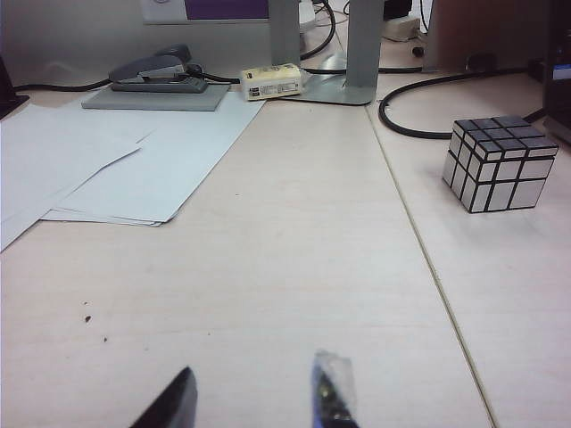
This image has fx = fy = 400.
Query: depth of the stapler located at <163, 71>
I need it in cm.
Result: Roughly 56.1 centimetres from the viewpoint.
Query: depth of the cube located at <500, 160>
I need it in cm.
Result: Roughly 30.5 centimetres from the viewpoint.
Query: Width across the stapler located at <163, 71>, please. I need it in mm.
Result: Roughly 54 millimetres.
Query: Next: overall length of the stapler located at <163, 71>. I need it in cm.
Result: Approximately 11.9 centimetres.
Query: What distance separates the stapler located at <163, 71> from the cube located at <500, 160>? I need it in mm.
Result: roughly 447 millimetres
